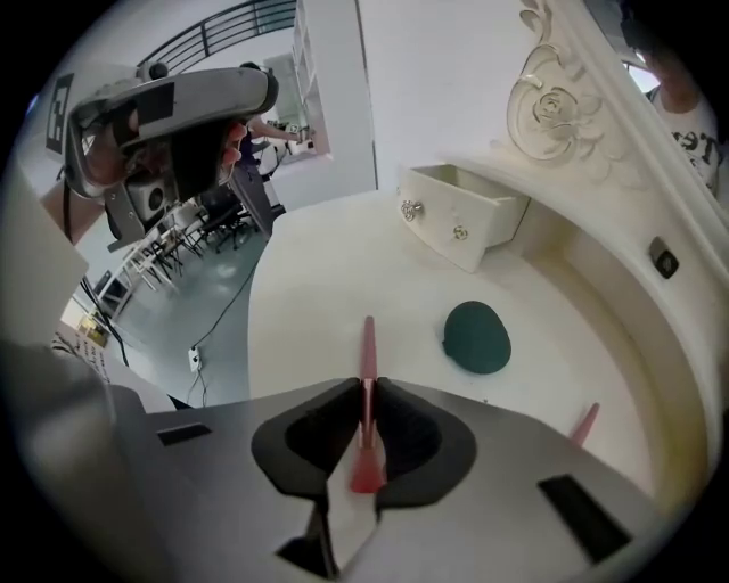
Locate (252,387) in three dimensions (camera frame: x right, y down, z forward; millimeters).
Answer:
(-92, 76, 113)

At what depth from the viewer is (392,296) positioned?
0.514 feet

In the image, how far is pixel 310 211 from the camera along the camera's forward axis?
0.320 m

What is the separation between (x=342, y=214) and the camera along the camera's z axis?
0.287 meters

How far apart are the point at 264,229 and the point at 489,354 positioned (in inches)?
78.30

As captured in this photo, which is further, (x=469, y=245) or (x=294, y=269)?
(x=294, y=269)

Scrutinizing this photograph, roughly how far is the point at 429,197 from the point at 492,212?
68 mm

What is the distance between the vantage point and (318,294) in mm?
170

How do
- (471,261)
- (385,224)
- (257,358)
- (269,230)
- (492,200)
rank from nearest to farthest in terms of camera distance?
(492,200) < (257,358) < (471,261) < (385,224) < (269,230)

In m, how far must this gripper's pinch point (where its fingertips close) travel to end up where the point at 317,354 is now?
0.040

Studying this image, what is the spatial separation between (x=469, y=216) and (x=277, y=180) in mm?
1082

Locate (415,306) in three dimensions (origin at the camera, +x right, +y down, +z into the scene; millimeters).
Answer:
(41, 12, 147)

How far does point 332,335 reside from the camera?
0.138 meters

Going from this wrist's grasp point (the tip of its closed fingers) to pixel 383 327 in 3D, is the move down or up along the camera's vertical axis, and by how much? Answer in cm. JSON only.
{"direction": "up", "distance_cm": 2.5}

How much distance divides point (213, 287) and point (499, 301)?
2.342 metres

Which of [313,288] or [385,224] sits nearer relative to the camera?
[313,288]

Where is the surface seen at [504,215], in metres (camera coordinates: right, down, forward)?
(0.136, -0.077, 0.137)

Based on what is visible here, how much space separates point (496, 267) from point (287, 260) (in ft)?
0.846

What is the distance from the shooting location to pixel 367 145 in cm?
82.4

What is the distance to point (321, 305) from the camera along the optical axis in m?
0.161

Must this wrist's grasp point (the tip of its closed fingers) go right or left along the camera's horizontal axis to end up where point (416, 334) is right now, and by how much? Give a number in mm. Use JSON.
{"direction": "right", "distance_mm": 45}

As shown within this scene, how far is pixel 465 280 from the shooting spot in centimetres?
15.9

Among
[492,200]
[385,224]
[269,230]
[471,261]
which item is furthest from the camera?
[269,230]

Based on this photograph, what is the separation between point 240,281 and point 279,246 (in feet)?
5.752

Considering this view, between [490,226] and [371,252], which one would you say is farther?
[371,252]

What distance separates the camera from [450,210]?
0.474 feet

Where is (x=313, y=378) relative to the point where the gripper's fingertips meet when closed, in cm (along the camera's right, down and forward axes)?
(-3.2, 1.0, 1.0)
